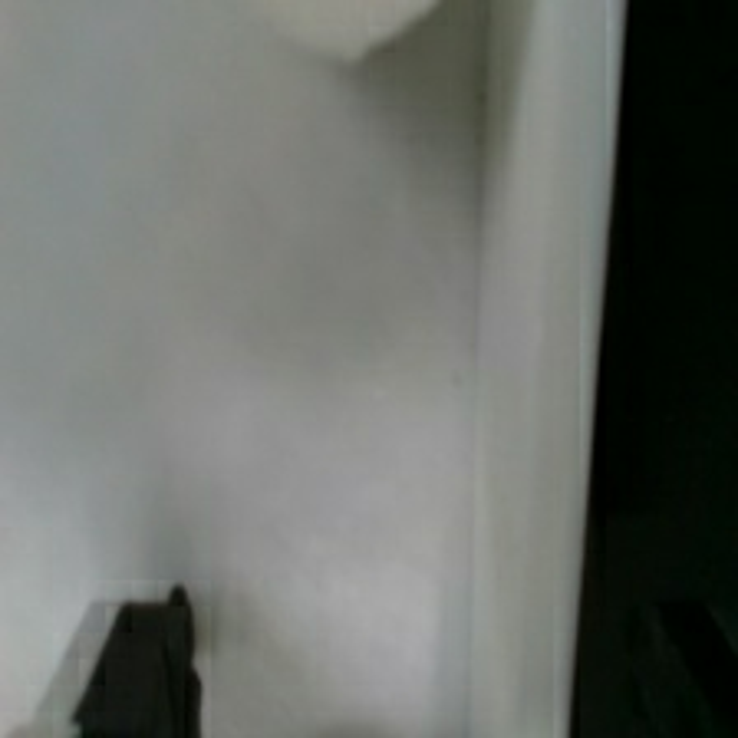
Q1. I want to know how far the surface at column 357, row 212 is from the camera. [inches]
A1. 3.1 in, roughly.

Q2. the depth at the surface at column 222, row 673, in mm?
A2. The surface at column 222, row 673 sits about 94 mm away.

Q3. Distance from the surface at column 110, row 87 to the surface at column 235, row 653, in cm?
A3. Just about 5.6 cm.

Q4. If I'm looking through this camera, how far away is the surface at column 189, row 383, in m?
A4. I'd estimate 0.084 m.

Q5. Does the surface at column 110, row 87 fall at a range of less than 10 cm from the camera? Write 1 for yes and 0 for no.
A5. 1

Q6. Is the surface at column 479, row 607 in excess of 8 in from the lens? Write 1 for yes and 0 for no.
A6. 0

